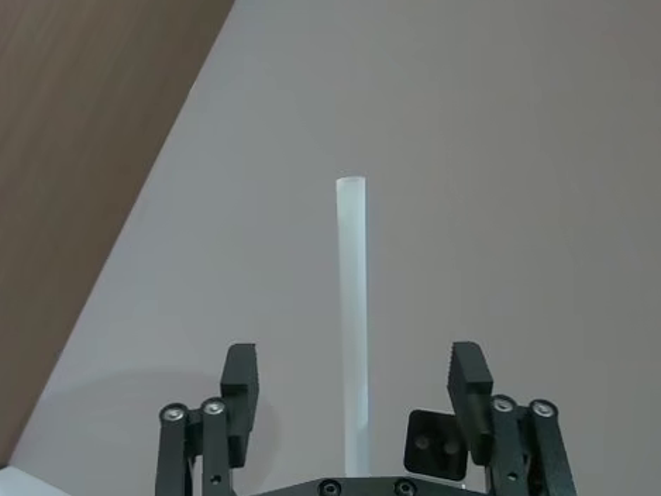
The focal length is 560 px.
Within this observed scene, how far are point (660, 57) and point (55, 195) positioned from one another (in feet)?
2.82

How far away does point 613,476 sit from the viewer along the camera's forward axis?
29.99 inches

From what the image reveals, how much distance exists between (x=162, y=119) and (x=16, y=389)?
423 mm

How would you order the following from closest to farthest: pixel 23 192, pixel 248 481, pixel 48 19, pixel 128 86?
pixel 48 19
pixel 23 192
pixel 128 86
pixel 248 481

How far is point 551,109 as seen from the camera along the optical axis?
2.683 ft

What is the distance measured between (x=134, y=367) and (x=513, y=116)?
67.2 centimetres

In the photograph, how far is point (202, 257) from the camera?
82.8cm

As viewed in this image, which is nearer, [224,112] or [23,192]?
[23,192]

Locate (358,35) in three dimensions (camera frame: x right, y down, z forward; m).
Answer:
(0.043, -0.325, 0.849)

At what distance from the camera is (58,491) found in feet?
2.62

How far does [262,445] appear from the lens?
80.4 cm

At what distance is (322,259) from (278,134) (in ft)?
0.66

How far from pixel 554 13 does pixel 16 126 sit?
0.75m

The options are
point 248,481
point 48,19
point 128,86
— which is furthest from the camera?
point 248,481

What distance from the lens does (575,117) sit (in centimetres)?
81.5

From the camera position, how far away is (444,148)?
82.2 centimetres

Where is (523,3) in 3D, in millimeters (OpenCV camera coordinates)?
(294, -372, 838)

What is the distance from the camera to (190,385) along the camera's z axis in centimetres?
81.2

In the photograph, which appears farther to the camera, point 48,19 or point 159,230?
point 159,230

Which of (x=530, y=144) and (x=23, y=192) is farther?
(x=530, y=144)

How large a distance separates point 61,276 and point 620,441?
2.607 feet

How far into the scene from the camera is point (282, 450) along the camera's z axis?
80.3cm

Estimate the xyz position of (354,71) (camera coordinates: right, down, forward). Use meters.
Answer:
(0.037, -0.269, 0.843)
